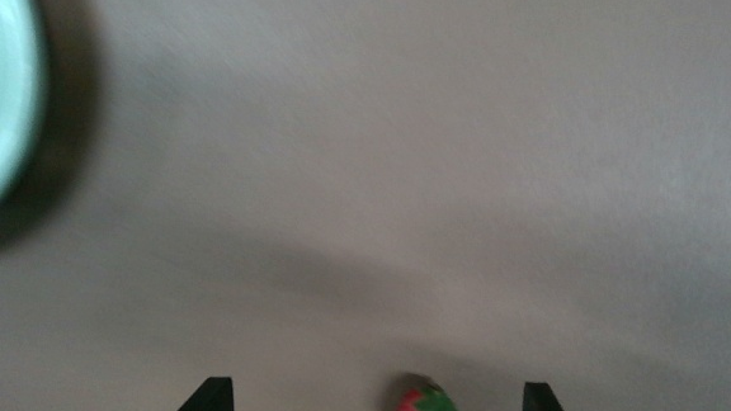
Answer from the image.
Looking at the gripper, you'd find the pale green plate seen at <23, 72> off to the left in this shot.
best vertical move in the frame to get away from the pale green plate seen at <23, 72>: down
